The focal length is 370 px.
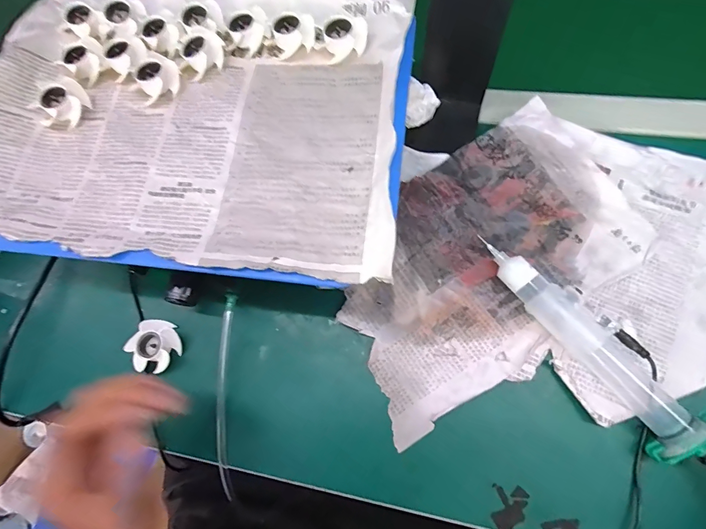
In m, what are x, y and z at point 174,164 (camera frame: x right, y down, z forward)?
(-0.140, -0.079, 0.286)

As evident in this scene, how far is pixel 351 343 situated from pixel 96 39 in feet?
1.170

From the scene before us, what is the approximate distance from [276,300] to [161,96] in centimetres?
19.9

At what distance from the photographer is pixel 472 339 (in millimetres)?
312

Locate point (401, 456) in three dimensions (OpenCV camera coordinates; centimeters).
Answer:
(3.7, 14.7, 29.4)

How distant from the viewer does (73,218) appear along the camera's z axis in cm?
27.9

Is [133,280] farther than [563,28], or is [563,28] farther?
[563,28]

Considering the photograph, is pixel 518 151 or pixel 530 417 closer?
pixel 530 417

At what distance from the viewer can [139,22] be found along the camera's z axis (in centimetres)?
31.8

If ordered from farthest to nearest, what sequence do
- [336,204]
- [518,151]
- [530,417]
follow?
[518,151] > [530,417] > [336,204]

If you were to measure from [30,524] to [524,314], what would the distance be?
3.211 feet

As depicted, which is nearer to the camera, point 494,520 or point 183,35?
point 494,520

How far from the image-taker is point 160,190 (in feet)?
0.920

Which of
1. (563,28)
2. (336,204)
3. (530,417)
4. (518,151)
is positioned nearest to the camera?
(336,204)

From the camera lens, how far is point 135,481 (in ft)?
0.706

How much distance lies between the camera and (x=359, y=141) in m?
0.282

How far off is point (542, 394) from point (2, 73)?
0.535m

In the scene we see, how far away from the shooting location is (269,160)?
282 millimetres

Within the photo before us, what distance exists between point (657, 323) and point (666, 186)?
0.412 feet

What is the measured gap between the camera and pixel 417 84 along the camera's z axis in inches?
13.78

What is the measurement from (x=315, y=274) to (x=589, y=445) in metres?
0.241

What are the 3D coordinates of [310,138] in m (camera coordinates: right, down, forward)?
(-0.033, -0.097, 0.285)

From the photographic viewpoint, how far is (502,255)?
1.046 feet
